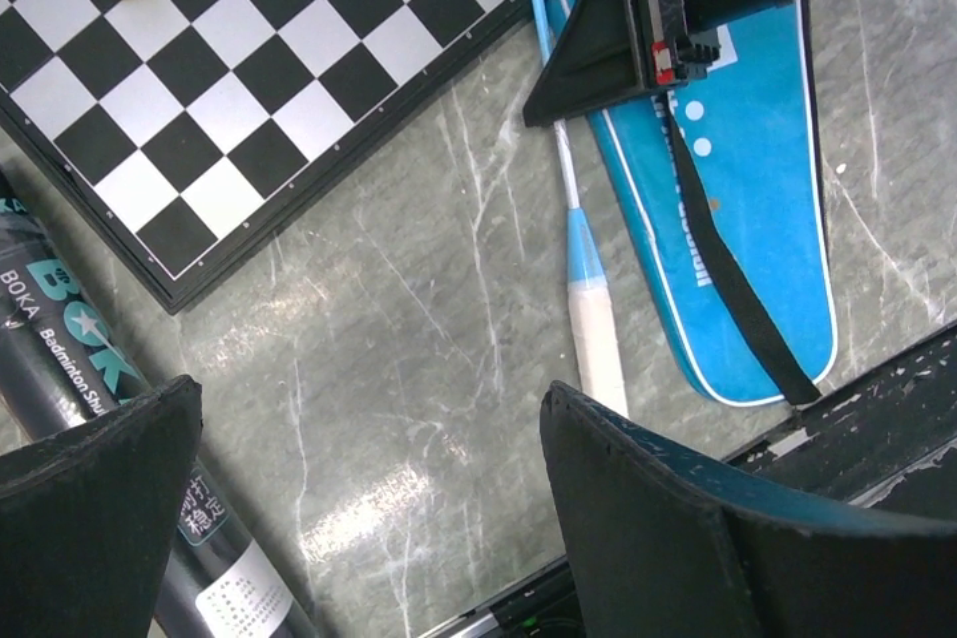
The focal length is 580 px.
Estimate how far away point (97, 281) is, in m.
0.357
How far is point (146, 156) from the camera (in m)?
0.337
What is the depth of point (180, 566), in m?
0.303
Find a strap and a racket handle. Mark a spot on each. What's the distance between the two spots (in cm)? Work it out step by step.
Strap: pixel (762, 335), depth ≈ 37.3 cm
Racket handle: pixel (589, 299), depth ≈ 35.1 cm
Difference in the image plane ≈ 12.4 cm
Depth difference = 37.3 − 35.1 = 2.2 cm
Distance = √(difference in the image plane² + depth difference²) = √(12.4² + 2.2²) = 12.6 cm
